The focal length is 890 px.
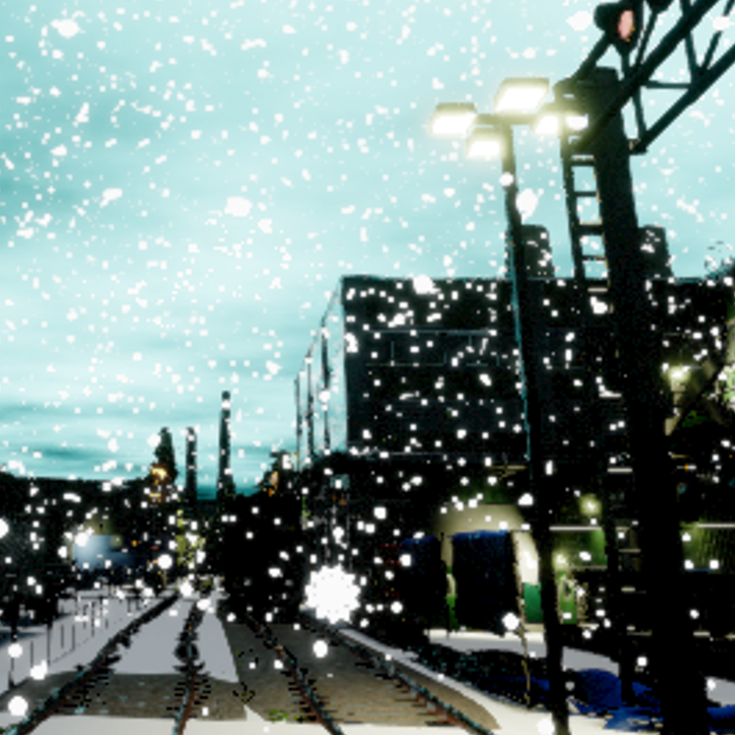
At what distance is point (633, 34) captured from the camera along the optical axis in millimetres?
10122

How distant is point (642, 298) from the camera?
12.1 metres

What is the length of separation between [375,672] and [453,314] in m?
23.0

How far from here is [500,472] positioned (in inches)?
1547

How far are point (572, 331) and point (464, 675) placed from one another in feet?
78.6

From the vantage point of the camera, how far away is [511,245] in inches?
607

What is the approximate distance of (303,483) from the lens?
148 ft

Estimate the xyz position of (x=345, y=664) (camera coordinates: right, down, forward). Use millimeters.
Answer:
(-809, 7122, 22598)

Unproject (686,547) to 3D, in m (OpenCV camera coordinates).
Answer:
(8.87, 5.14, 29.37)

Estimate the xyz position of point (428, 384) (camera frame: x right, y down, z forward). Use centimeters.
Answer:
(223, 61, 4090)

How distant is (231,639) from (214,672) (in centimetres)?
989

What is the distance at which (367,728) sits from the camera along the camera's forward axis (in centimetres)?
1397

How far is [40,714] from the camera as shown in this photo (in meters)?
12.8

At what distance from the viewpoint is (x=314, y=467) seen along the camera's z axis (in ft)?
130

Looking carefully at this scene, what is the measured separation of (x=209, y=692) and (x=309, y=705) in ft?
7.44

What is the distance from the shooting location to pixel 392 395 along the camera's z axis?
40.5m

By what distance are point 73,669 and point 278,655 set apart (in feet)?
19.8
